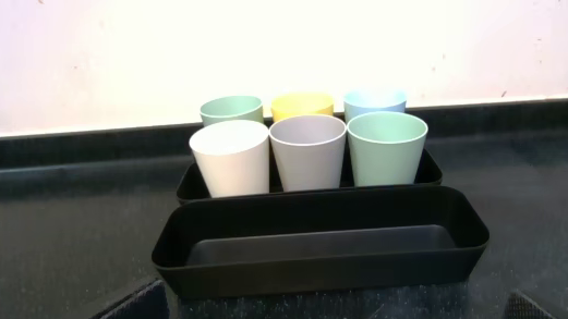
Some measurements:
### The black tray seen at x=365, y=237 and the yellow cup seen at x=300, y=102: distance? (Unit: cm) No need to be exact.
My estimate is 19 centimeters.

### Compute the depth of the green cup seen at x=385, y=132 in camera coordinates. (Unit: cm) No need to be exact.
About 36 centimeters.

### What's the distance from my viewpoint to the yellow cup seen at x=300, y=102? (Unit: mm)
Maybe 421 millimeters.

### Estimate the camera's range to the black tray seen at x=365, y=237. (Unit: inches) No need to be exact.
Estimated at 13 inches.

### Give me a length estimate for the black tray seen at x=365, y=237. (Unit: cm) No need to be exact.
Maybe 26 centimeters.

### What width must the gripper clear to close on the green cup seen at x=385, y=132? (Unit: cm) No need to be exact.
roughly 6 centimeters

